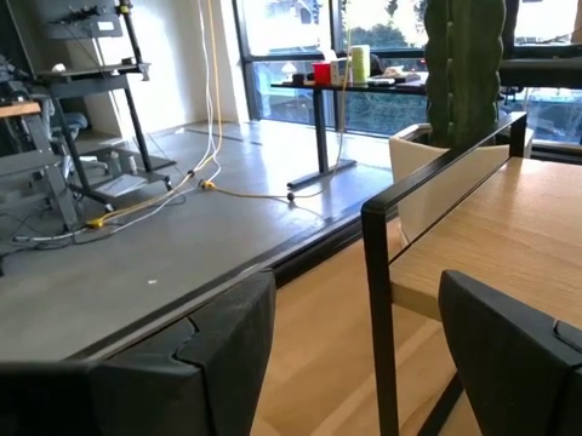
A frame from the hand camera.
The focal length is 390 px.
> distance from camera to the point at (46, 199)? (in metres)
2.803 metres
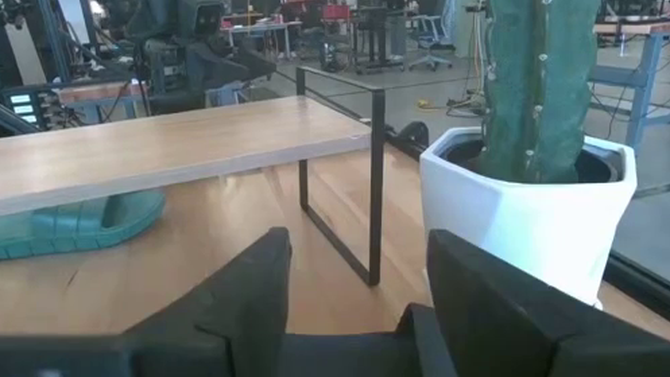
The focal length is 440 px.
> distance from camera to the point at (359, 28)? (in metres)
4.614 metres
